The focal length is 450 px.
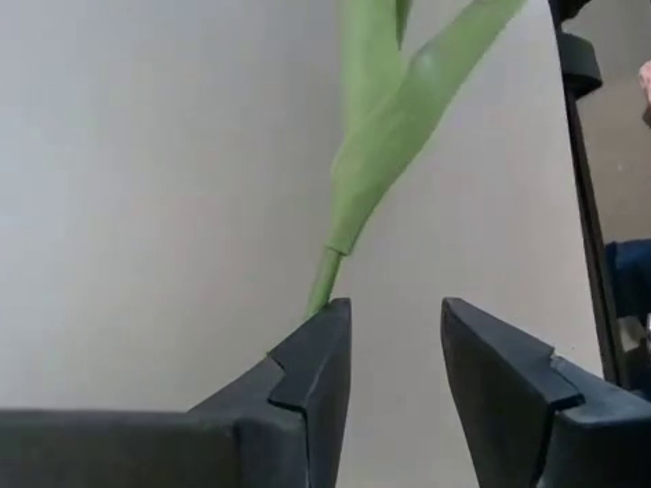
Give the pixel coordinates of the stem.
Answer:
[326, 277]

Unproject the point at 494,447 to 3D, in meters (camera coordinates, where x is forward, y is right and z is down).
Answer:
(0.073, 0.029, 0.034)

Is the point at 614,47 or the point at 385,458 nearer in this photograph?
the point at 385,458

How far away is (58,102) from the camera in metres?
0.149

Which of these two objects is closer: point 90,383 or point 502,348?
point 502,348

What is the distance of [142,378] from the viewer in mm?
138

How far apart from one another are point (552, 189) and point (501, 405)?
6.86 inches

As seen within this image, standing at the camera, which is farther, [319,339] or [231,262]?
[231,262]

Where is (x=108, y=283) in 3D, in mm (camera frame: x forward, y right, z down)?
(141, -66, 12)

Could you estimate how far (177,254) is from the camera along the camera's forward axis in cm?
15.0

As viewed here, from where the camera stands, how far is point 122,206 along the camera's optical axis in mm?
148

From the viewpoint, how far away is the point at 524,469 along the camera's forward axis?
0.205 feet

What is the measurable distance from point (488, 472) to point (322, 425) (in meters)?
0.032

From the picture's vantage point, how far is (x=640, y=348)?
1214mm

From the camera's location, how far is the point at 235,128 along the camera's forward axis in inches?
6.55

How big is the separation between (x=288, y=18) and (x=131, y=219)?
0.104 meters

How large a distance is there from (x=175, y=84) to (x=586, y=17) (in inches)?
81.14

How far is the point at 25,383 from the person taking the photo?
0.129 metres
